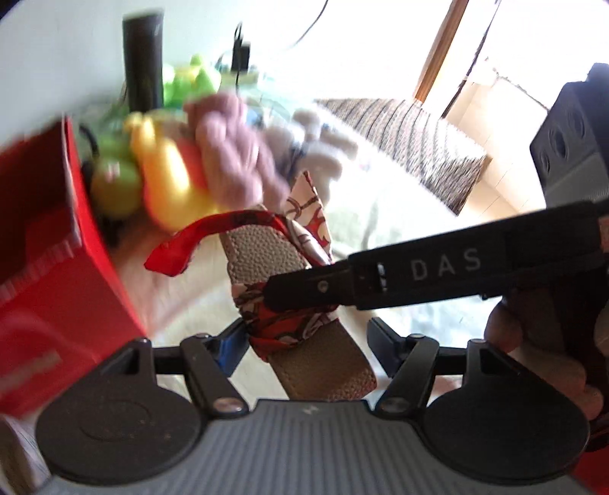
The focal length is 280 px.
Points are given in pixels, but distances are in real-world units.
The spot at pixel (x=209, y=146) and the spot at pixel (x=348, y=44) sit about 85 cm from each other.
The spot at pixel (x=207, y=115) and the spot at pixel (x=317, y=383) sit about 27 cm from each other.
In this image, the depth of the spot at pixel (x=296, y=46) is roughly 68 cm.
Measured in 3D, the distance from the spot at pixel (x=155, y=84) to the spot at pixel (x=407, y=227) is 43 cm.
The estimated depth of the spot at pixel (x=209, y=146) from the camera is 24 cm.
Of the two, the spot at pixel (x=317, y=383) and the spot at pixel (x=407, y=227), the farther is the spot at pixel (x=407, y=227).
